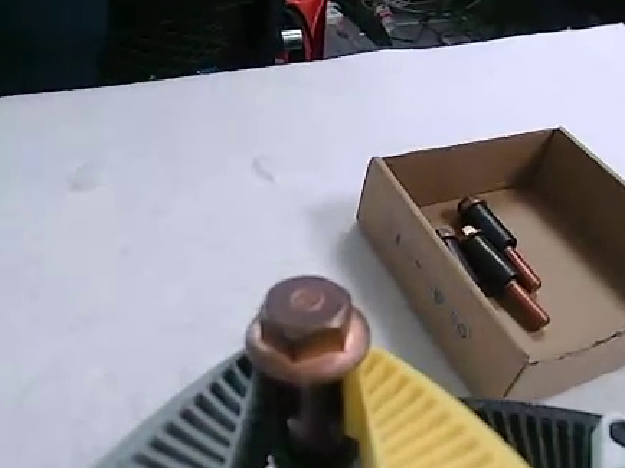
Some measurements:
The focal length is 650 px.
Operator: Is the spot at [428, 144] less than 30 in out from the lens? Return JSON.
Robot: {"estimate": true}
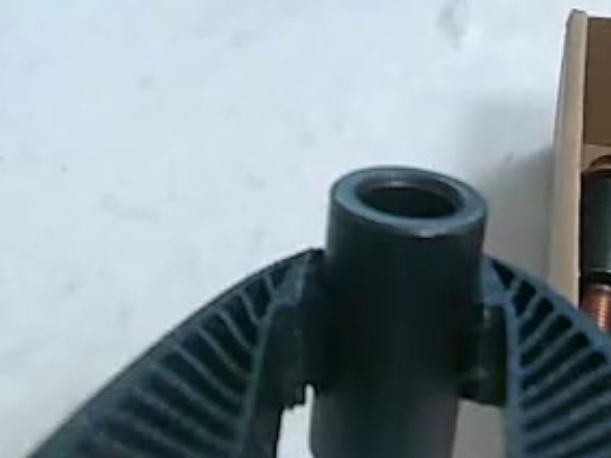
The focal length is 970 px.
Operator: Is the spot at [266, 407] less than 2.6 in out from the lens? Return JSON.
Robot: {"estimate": false}
